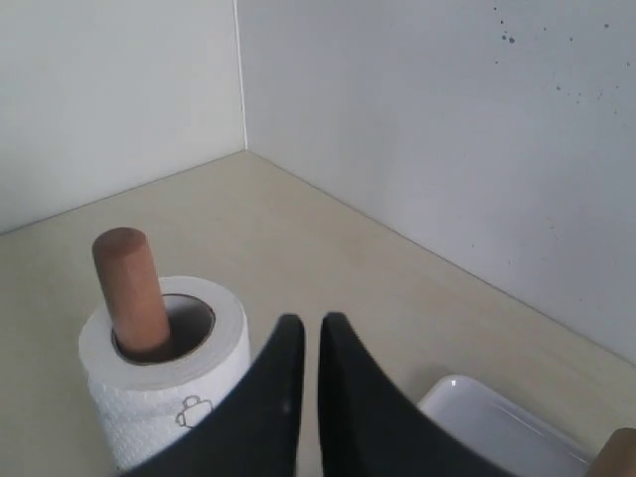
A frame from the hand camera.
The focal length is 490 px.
For this photo, is the paper towel roll seen at x=164, y=378 or the point at x=129, y=119 closer to the camera?
The paper towel roll seen at x=164, y=378.
For this photo, is the point at x=593, y=113 or the dowel seen at x=130, y=288 closer to the camera?
The dowel seen at x=130, y=288.
For this photo, is the point at x=388, y=331 or the point at x=268, y=110 closer to the camera?
The point at x=388, y=331.
For this photo, is the point at x=261, y=403 or the point at x=66, y=402 closer to the camera?
The point at x=261, y=403.
Estimate how far from the lens the point at x=587, y=416 is. Use mm.
511mm.
How far apart are the paper towel roll seen at x=164, y=378 and the point at x=268, y=110 in real space, point to point? Use mm.
779mm.
